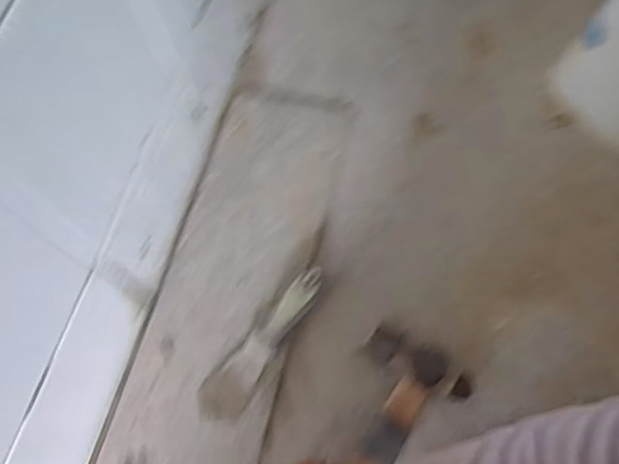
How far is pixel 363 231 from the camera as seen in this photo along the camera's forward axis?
1.985 ft

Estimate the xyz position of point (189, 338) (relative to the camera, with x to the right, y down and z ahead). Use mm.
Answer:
(-125, 112, 566)

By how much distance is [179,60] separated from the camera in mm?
548

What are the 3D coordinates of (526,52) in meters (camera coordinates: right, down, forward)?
(0.276, -0.228, 0.688)

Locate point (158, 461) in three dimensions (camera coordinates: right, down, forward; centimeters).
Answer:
(-14.6, 22.2, 52.1)

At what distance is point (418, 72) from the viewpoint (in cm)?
69.2

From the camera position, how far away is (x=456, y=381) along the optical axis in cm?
52.1

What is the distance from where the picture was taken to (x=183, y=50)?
55.7 cm

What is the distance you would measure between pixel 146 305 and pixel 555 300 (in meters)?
0.431

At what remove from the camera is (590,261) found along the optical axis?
0.577 metres

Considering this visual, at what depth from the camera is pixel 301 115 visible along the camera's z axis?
2.185 ft

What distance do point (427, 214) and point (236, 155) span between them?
0.232 m

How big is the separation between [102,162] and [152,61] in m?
0.111

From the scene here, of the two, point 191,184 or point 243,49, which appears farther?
point 243,49

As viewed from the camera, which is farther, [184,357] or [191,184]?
[191,184]

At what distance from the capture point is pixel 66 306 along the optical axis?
44.8cm

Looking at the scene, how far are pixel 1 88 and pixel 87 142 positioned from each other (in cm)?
9.9

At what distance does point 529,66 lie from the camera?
68.4 centimetres

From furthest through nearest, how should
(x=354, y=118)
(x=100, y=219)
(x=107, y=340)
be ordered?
(x=354, y=118) → (x=107, y=340) → (x=100, y=219)

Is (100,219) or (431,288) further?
(431,288)

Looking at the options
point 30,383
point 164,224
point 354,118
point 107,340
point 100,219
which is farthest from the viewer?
point 354,118

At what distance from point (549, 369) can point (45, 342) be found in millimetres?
465

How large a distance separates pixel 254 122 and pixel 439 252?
0.884 ft
